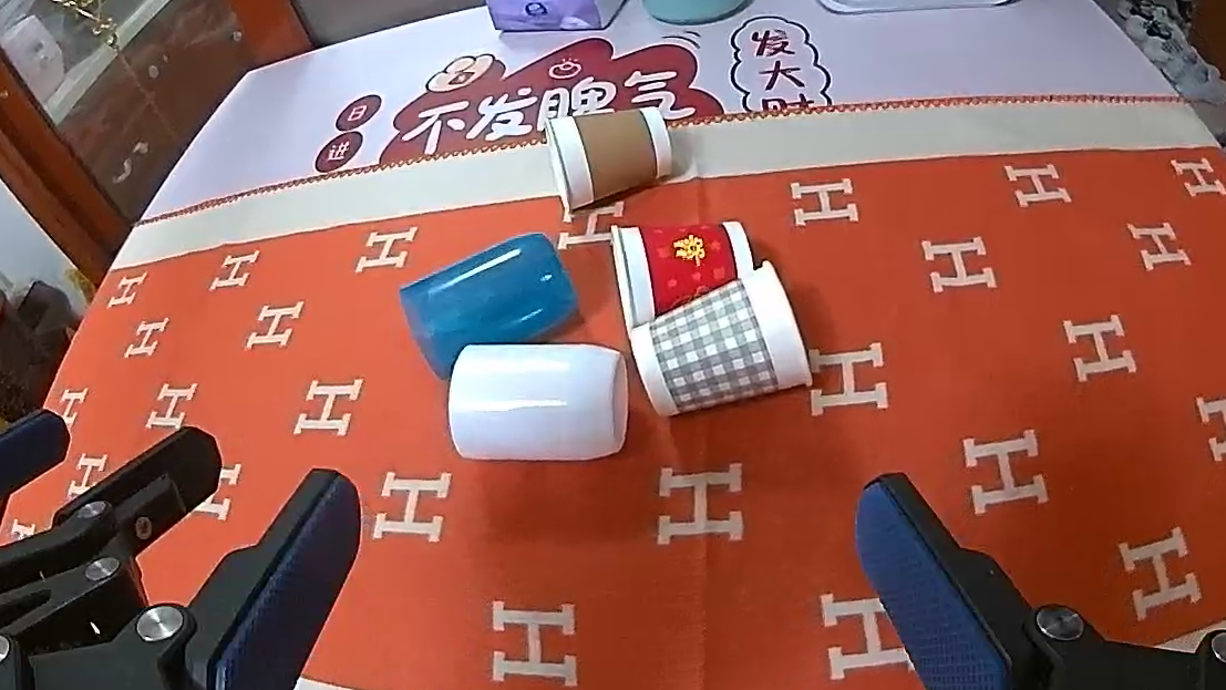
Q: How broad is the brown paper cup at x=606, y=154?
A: 6.2cm
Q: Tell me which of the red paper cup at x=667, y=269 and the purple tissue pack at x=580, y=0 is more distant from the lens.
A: the purple tissue pack
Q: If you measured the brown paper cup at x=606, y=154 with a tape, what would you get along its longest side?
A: 8.9cm
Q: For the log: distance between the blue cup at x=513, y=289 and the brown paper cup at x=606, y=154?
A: 13.2cm
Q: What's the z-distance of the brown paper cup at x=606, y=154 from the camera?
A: 49.0cm
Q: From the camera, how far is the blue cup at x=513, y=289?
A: 42.7cm
